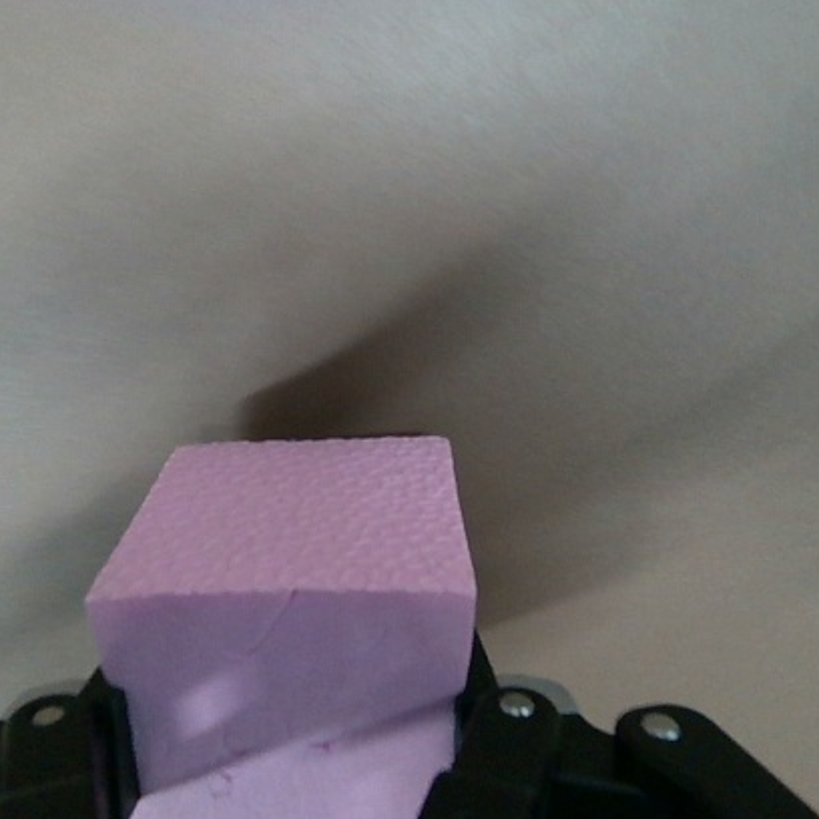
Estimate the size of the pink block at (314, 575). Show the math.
Real span ~ 6.2 cm
Opposite edges: (96, 640), (462, 531)
Span in the image = sqrt((462 - 96)**2 + (640 - 531)**2) = 382 px
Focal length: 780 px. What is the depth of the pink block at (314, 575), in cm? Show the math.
Depth = focal length * real span / span in the image = 780 * 6.2 / 382 = 12.7 cm
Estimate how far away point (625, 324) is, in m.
0.175
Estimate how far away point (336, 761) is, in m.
0.128
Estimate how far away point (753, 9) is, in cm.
15.8
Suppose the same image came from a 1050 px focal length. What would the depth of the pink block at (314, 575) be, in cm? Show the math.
Depth = focal length * real span / span in the image = 1050 * 6.2 / 382 = 17.0 cm
